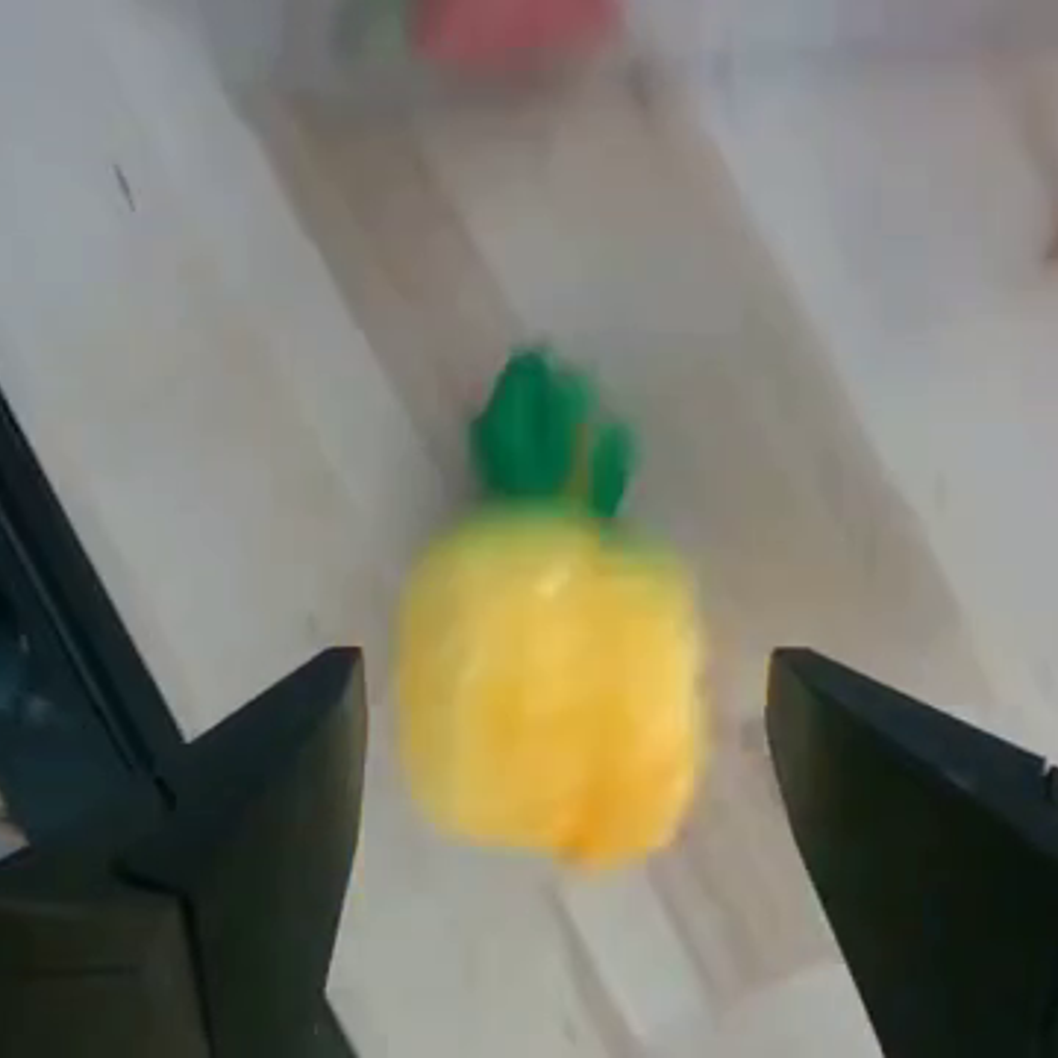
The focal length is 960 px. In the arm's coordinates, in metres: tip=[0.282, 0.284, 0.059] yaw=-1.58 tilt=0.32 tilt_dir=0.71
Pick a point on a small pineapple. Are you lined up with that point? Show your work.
Small pineapple: pixel (551, 683)
Going straight down, the gripper lands at: (617, 633)
Error right in the picture ≈ -0.009 m
Error up in the picture ≈ -0.007 m
Picture right, in the arm's axes = (cos(yaw), sin(yaw)) = (cos(-1.58), sin(-1.58)) = (-0.009, -1.000)
Picture up, in the arm's axes = (-sin(yaw), cos(yaw)) = (1.000, -0.009)
Move = error right * picture right + error up * picture up = -0.009 * (-0.009, -1.000) + (-0.007) * (1.000, -0.009) = (-0.007, 0.009) m
Target = tip + move = (0.282, 0.284) + (-0.007, 0.009) = (0.275, 0.293) m
Distance to move = sqrt((-0.007)^2 + 0.009^2) = 0.011 m
Lined up (within 0.02 m)? 0.011 < 0.02, so yes
